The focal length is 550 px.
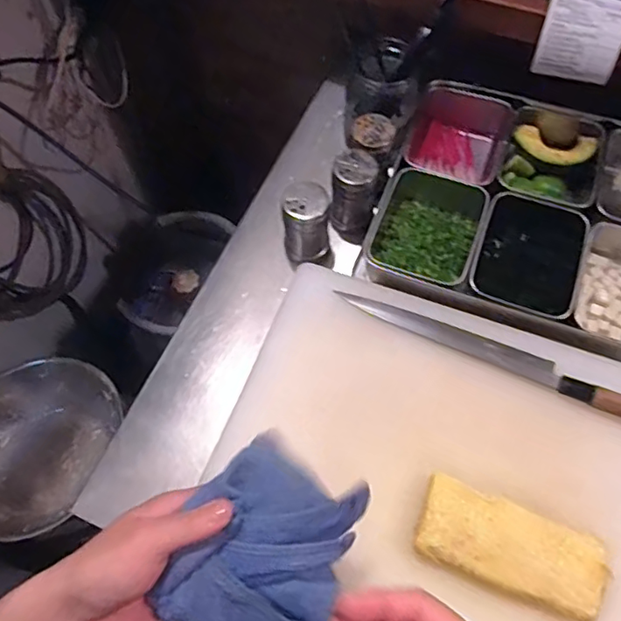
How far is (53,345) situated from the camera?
3.836 feet

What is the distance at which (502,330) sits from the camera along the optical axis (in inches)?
21.69

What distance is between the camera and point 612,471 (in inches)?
18.42

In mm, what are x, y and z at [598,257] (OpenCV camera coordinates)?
(324, -59, 613)

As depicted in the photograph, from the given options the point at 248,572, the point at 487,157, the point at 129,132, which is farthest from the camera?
the point at 129,132

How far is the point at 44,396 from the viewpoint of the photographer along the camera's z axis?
864 millimetres

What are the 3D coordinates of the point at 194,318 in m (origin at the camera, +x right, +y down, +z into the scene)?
(-0.131, 0.009, 0.615)

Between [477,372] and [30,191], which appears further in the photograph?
[30,191]

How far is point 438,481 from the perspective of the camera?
0.468 meters

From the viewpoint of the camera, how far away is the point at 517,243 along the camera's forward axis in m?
0.637

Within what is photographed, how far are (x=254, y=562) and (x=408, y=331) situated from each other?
0.930ft

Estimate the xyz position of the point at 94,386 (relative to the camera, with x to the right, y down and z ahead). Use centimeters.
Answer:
(-35.9, 12.5, 90.6)

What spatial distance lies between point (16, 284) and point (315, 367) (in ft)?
2.275

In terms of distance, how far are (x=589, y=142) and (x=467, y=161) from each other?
13.9cm

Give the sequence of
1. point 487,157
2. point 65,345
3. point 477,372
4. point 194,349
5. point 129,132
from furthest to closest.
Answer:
point 65,345, point 129,132, point 487,157, point 194,349, point 477,372

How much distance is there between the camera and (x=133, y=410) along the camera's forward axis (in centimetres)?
57.1

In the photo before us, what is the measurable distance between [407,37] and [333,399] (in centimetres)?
41.5

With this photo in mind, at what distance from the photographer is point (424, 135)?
27.64 inches

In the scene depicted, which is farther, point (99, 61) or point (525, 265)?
point (99, 61)

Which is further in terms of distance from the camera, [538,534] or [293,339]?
[293,339]

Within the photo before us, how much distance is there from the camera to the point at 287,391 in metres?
0.532

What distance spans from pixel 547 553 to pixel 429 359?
0.196 metres

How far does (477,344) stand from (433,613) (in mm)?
319
